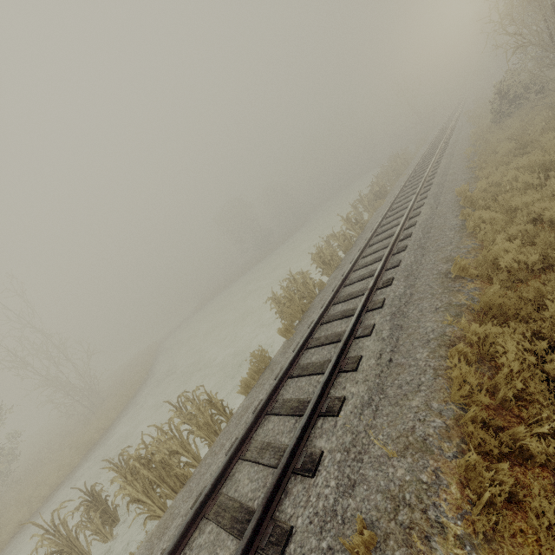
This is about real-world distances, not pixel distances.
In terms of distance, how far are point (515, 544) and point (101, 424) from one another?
846 inches

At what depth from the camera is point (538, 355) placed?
161 inches

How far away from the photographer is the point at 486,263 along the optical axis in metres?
6.13

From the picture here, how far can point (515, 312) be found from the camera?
14.5 ft

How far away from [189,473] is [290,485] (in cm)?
357

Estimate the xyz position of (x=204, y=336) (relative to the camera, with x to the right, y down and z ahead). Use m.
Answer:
(-6.21, 5.03, 23.50)

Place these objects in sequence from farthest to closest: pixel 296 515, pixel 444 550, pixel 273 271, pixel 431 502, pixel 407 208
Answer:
pixel 273 271 → pixel 407 208 → pixel 296 515 → pixel 431 502 → pixel 444 550

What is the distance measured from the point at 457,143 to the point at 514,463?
21.6 m

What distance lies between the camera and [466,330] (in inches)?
191

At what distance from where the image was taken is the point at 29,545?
10.4m

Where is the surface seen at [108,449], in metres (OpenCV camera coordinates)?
(-8.52, 8.69, 14.02)

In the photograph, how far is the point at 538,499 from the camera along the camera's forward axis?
2588 mm

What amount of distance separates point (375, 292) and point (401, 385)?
339cm

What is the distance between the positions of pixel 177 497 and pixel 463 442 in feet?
19.0

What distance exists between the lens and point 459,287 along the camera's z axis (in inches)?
233

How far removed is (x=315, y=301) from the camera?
1078cm

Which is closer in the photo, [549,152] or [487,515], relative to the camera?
[487,515]

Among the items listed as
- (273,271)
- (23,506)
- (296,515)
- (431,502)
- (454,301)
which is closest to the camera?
(431,502)

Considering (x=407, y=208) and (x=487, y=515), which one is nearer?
(x=487, y=515)

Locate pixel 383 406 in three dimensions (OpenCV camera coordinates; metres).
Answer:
(1.68, 2.04, 4.39)

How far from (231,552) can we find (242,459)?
4.83ft

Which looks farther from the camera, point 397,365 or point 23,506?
point 23,506
